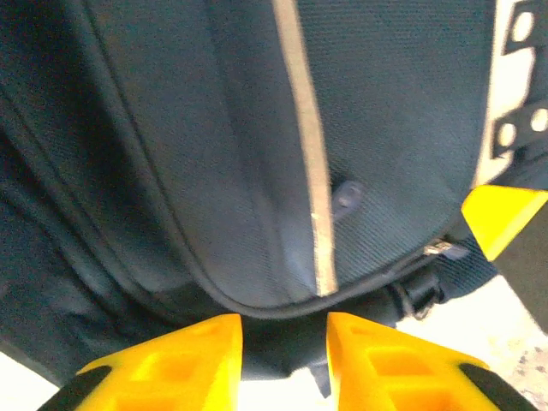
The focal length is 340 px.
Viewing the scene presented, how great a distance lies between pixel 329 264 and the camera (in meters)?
0.151

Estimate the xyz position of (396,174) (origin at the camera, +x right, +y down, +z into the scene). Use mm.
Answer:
(54, -15, 154)

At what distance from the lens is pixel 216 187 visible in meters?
0.120

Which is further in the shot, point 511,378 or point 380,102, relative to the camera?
point 511,378

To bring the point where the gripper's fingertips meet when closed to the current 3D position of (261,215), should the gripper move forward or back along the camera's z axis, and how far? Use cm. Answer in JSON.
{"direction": "forward", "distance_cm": 3.9}

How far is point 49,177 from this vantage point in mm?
102

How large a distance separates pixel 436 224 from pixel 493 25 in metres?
0.098

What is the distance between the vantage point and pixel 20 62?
0.089m

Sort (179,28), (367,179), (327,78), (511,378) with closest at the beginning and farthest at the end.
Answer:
(179,28) < (327,78) < (367,179) < (511,378)

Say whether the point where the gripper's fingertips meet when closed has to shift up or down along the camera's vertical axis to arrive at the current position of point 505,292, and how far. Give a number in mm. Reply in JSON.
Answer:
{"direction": "down", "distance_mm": 81}

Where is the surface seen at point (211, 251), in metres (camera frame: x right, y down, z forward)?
(-0.025, 0.017, 0.127)

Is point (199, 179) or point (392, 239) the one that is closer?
point (199, 179)

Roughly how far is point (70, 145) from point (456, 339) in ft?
1.540

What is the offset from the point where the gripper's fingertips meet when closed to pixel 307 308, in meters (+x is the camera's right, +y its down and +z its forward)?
(0.013, 0.014, 0.067)

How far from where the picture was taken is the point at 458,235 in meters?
0.221

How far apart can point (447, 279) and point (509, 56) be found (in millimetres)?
142

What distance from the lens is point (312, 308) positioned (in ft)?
0.530

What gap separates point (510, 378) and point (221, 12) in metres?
0.743

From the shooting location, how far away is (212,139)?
0.372 ft

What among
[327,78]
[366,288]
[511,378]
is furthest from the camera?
[511,378]

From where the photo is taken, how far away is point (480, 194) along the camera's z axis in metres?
0.162

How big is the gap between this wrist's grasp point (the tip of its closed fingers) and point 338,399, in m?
0.022

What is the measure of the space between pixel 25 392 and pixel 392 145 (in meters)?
0.228

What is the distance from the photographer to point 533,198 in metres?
0.135

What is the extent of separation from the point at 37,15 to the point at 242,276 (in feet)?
0.343

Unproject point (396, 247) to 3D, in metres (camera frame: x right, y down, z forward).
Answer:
(0.061, 0.021, 0.173)

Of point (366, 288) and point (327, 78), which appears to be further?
point (366, 288)
